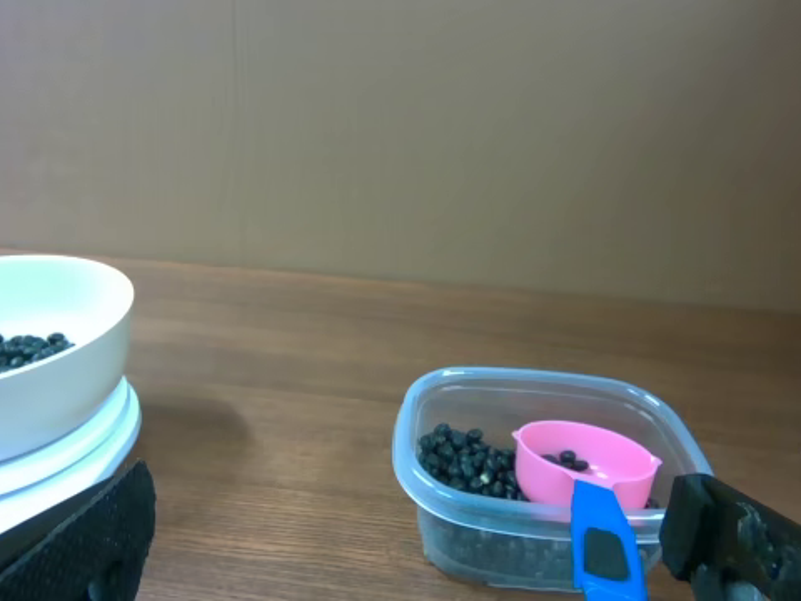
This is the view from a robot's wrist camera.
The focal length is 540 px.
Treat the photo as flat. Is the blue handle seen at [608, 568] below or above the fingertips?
below
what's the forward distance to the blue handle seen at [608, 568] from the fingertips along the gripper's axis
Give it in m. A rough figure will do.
0.06 meters
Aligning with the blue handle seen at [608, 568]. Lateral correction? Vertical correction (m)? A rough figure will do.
right by 0.07 meters, down by 0.10 meters
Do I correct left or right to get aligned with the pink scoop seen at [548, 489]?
right
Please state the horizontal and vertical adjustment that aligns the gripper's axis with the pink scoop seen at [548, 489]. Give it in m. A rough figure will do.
right by 0.06 meters, down by 0.13 meters
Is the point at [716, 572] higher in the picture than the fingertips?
no
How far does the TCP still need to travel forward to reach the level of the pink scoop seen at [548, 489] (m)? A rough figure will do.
0.14 meters
